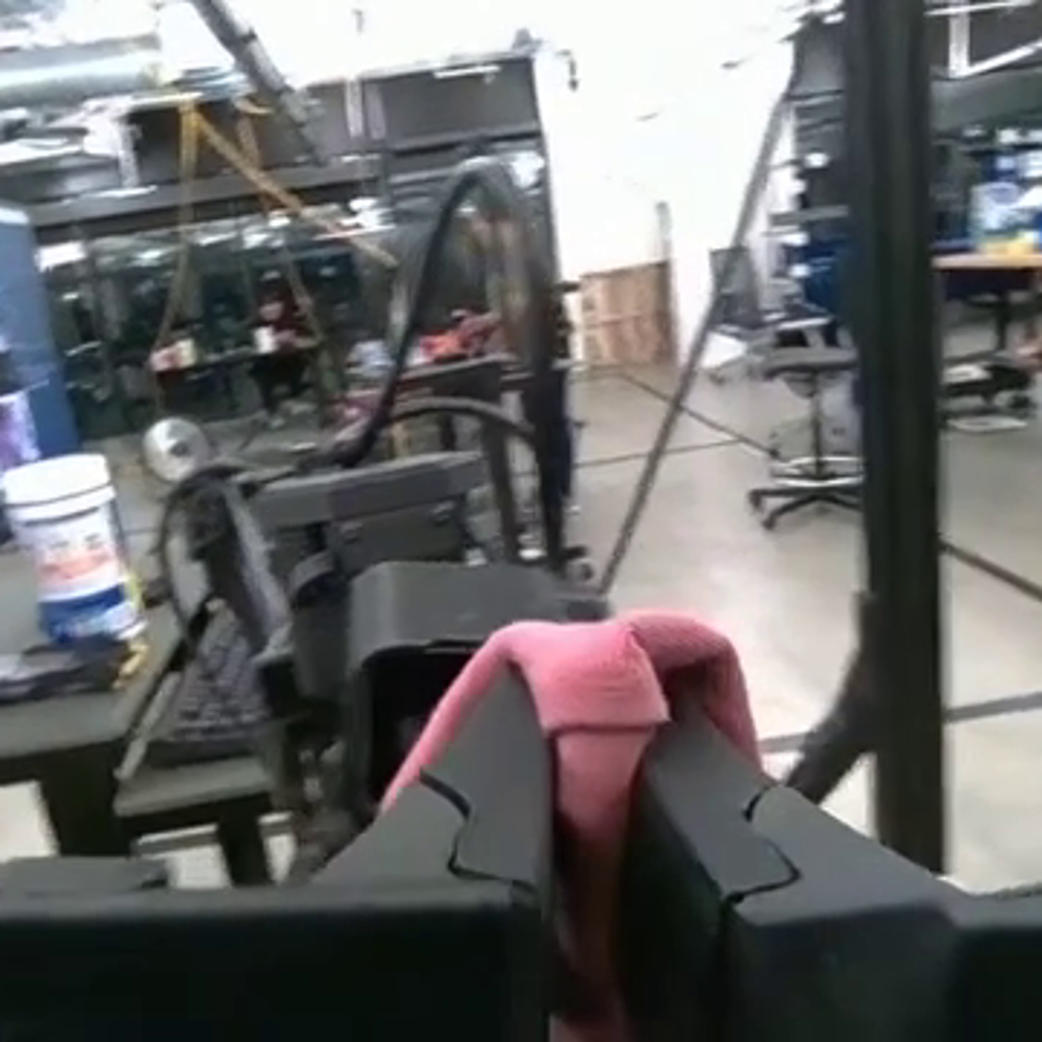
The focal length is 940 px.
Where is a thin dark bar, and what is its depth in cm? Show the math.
Location: (907, 363)
Opposite edges: (864, 436), (939, 433)
Apparent size = √((939 − 864)² + (436 − 433)²) = 75 px
True size ≈ 4.0 cm
Depth = focal length × true size / apparent size = 940 × 4.0 / 75 = 50.1 cm
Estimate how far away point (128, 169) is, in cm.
559.9
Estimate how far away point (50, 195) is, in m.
5.56
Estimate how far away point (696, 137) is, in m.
6.06
